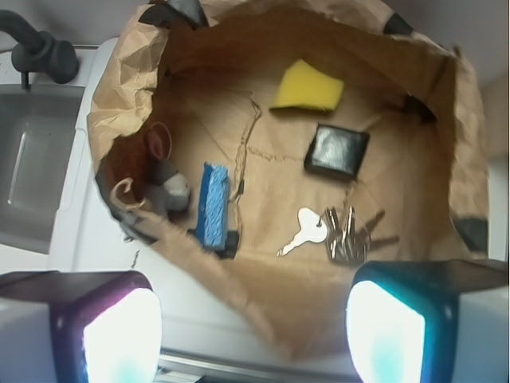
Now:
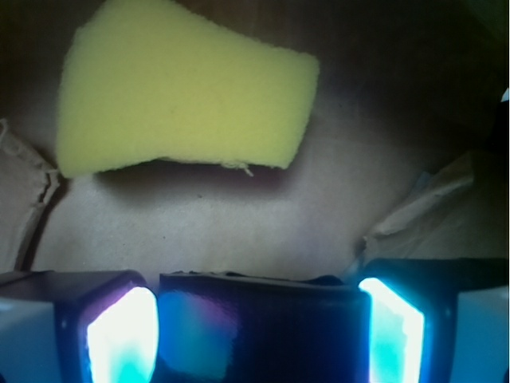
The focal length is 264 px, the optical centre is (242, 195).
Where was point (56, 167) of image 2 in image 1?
[259, 108]
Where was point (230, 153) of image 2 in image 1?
[320, 106]
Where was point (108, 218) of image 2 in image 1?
[274, 127]
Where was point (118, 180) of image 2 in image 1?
[277, 115]
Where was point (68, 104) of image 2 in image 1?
[283, 90]
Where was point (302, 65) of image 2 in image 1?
[339, 85]
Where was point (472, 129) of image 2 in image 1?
[394, 105]
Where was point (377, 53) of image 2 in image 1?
[363, 80]
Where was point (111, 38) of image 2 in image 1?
[295, 75]
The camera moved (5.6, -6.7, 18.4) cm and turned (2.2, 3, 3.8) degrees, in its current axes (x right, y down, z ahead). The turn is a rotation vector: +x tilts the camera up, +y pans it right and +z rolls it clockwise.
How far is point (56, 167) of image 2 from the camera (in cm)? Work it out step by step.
In image 1: (259, 108)
Lens distortion: too large to triangulate
Depth by eye ≈ 8.3 cm
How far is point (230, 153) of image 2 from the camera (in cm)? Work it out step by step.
In image 1: (320, 106)
Lens distortion: small
Without the rotation = (320, 106) rotated by (-2.2, -3, -3.8) degrees = (299, 114)
Shift in x = 299 - 230 = 69 px
Pixels from centre = 299 - 242 = 57 px
Depth = (focal length * move right - pixels from centre * move ahead) / shift = (264 * 5.6 - 57 * 18.4) / 69 = (1478.4 - 1048.8) / 69 = 429.6 / 69 = 6.2 cm
